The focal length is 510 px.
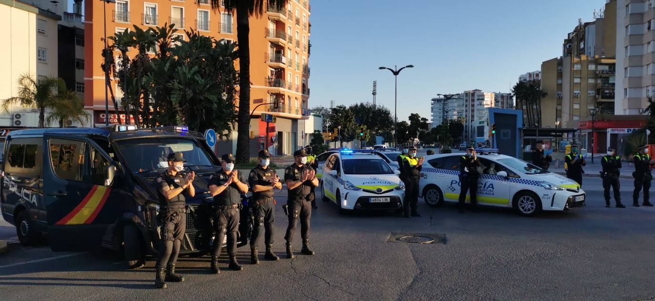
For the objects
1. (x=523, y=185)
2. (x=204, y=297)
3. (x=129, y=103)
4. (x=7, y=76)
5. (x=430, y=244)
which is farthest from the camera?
(x=7, y=76)

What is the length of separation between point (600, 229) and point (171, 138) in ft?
26.8

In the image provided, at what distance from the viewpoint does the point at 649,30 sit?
2330 inches

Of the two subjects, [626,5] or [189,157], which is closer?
[189,157]

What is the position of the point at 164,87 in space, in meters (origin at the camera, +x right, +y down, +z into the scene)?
(-7.57, -2.93, 23.52)

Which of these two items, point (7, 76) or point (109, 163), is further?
point (7, 76)

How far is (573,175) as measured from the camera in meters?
13.9

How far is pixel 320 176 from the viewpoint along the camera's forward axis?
628 inches

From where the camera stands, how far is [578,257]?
7500 mm

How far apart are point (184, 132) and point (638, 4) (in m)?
68.3

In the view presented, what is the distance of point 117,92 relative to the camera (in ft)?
152

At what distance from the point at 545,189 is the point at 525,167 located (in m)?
1.13

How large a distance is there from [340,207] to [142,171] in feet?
19.0

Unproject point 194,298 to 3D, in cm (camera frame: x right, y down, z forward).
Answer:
(-147, 165, 562)

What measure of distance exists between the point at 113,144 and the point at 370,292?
4.01m

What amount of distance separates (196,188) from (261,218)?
3.22 ft

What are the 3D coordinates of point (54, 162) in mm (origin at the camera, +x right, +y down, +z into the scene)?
(-4083, 175, 7590)

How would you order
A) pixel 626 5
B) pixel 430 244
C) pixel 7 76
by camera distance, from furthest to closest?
pixel 626 5 > pixel 7 76 > pixel 430 244

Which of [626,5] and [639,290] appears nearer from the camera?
[639,290]

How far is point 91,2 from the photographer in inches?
1815

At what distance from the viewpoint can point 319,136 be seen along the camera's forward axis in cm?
5638

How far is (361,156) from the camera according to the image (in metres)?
13.1

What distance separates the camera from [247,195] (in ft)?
24.5
